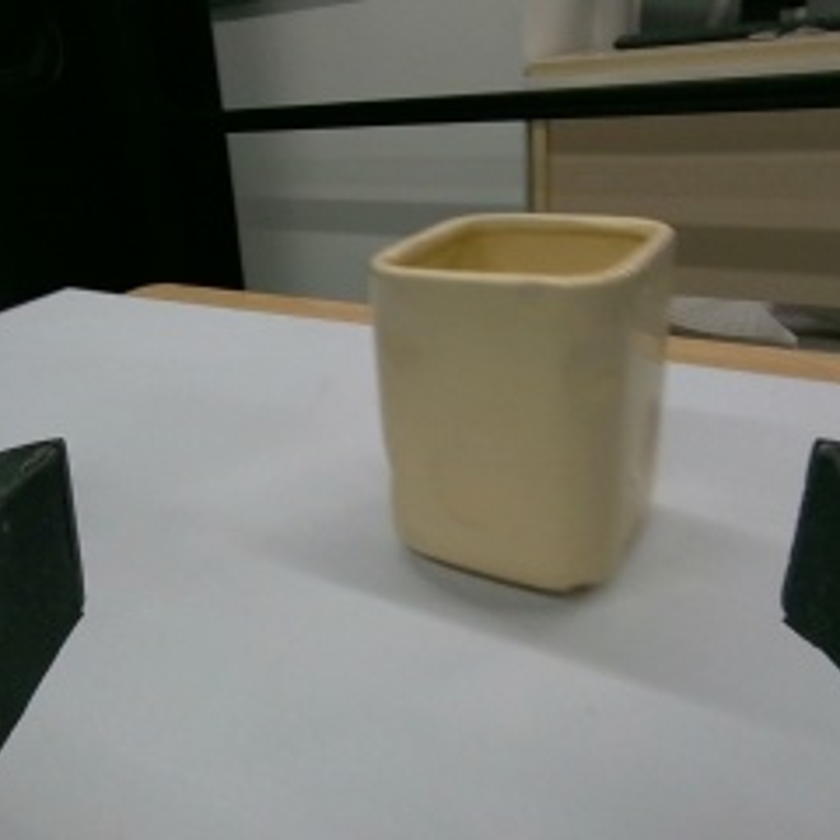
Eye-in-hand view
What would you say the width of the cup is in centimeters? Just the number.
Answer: 9.2
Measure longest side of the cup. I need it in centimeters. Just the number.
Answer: 13.2
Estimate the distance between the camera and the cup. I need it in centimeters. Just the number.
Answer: 20.7
